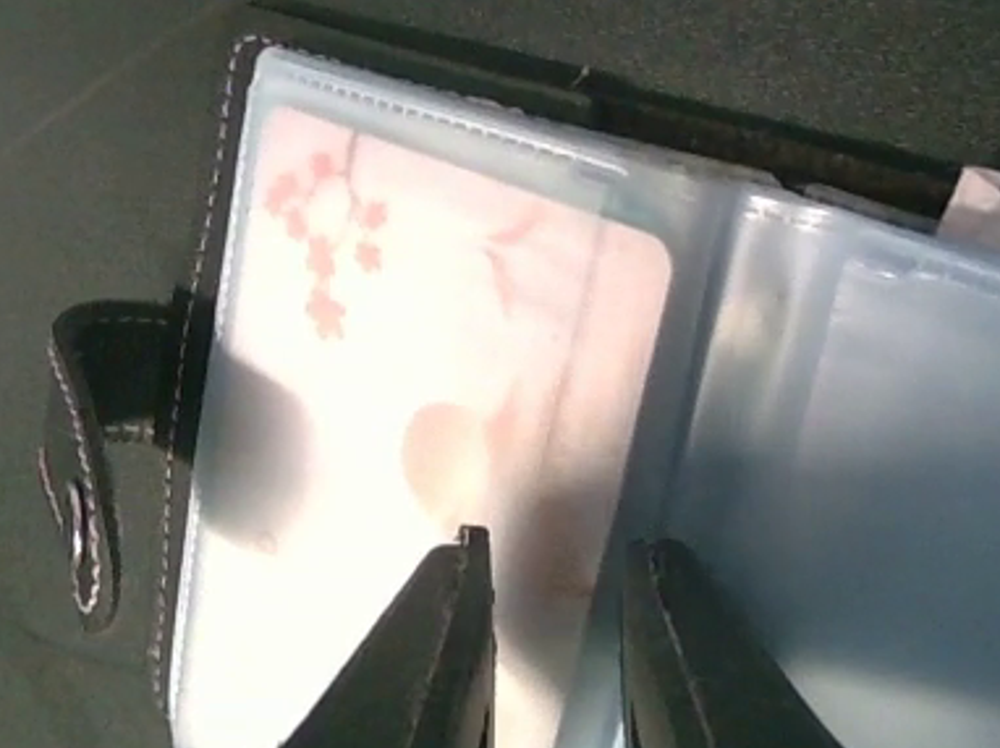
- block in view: NO.
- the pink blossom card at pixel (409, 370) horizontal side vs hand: Left.
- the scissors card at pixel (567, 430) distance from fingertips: Not in this picture.
